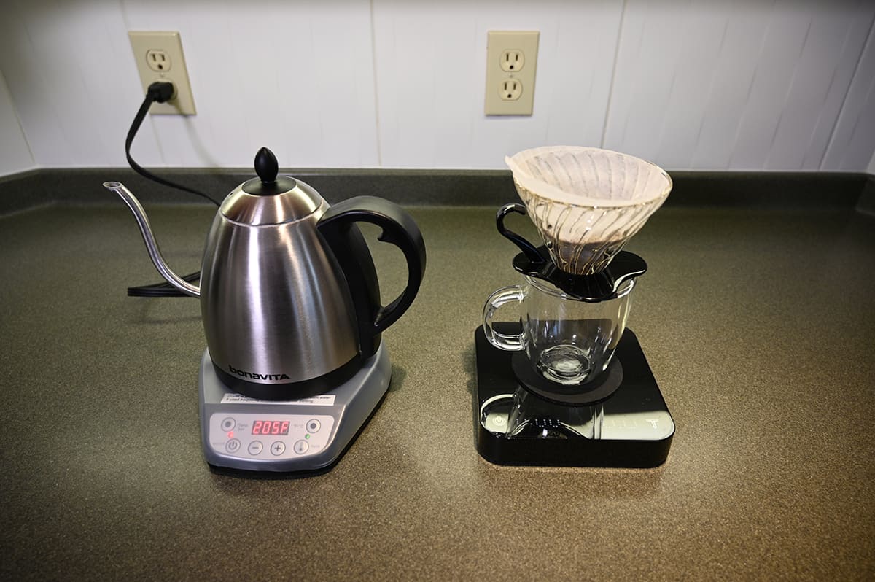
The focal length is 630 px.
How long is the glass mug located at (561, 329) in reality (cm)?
Best guess, 12 centimetres.
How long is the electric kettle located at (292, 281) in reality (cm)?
Best guess, 25 centimetres.
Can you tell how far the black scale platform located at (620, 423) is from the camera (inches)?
It's roughly 20 inches from the lens.
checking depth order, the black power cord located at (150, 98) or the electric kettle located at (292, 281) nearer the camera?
The electric kettle sits closer.
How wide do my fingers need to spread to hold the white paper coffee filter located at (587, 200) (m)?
0.11 metres, roughly.
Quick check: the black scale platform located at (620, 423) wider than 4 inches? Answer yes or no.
Yes
